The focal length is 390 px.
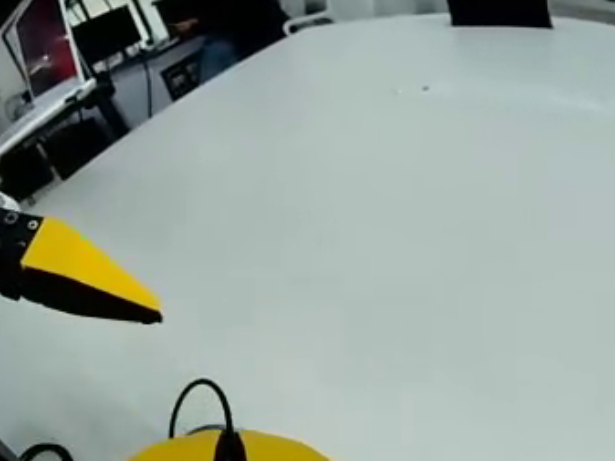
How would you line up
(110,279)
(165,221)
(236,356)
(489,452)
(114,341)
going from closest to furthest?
(110,279) → (489,452) → (236,356) → (114,341) → (165,221)

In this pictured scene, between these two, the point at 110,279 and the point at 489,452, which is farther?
the point at 489,452

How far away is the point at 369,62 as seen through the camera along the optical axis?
1.890 ft

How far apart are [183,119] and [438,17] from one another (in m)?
0.68

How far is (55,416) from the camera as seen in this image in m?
0.17

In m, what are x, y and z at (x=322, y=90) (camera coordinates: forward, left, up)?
(0.509, -0.025, 0.192)

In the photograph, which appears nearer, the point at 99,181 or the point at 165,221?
the point at 165,221

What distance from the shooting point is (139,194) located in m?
0.39

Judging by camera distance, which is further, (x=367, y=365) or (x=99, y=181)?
(x=99, y=181)

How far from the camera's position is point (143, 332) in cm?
22.1

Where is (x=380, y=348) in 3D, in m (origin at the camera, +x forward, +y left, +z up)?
(0.180, -0.037, -0.057)

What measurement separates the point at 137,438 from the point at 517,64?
0.59 metres

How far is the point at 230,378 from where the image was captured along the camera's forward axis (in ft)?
0.60

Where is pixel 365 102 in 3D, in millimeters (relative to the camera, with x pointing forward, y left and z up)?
(433, -72, 148)

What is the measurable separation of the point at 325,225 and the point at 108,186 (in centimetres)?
31.8

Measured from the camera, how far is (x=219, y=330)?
0.692 feet

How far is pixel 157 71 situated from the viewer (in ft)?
6.17

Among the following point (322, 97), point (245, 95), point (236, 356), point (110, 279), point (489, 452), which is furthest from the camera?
point (245, 95)

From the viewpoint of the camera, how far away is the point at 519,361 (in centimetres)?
15.4

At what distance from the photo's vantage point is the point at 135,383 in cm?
19.0

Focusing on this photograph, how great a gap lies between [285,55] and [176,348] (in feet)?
2.40

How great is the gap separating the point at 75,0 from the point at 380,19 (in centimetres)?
407.9

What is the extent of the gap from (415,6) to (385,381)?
7.962ft
